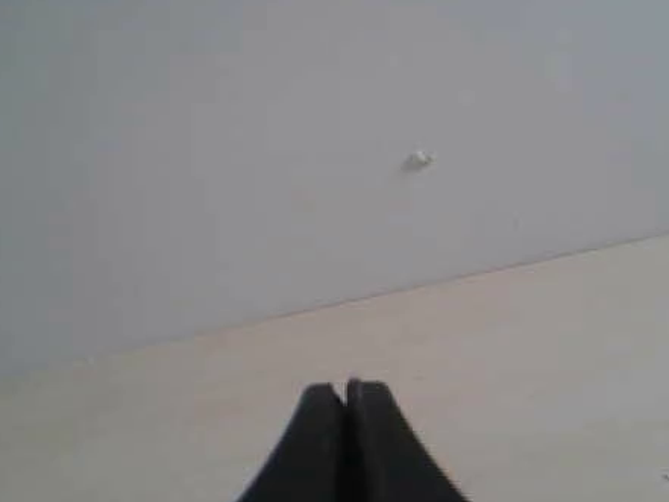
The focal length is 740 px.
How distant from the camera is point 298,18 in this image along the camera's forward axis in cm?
61.1

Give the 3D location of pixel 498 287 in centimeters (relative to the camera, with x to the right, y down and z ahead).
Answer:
(15.1, 3.3, 68.8)

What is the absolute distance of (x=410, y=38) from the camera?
62.6cm

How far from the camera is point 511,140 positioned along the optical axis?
671mm

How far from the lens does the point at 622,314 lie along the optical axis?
0.598 metres

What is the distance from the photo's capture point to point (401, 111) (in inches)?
25.62

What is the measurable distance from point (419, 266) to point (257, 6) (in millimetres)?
279

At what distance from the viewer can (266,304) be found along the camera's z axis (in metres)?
0.712

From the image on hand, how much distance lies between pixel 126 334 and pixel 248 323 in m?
0.115

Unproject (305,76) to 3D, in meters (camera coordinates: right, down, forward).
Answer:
(-0.024, -0.148, 0.631)

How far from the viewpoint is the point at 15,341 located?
0.703m

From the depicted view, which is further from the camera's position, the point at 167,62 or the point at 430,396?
the point at 167,62

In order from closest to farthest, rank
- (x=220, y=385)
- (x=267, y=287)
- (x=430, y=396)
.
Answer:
1. (x=430, y=396)
2. (x=220, y=385)
3. (x=267, y=287)

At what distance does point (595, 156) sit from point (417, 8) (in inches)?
8.49

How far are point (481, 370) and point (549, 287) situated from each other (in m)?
0.146

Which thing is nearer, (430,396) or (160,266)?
(430,396)

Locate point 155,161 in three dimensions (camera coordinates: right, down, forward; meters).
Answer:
(-0.155, -0.078, 0.648)

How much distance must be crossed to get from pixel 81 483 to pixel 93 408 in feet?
0.337

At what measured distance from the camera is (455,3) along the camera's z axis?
61.9 centimetres

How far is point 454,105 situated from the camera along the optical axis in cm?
65.3

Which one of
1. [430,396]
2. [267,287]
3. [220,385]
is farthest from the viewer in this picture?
[267,287]

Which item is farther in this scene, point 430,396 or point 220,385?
point 220,385

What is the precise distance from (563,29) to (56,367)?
0.547 metres
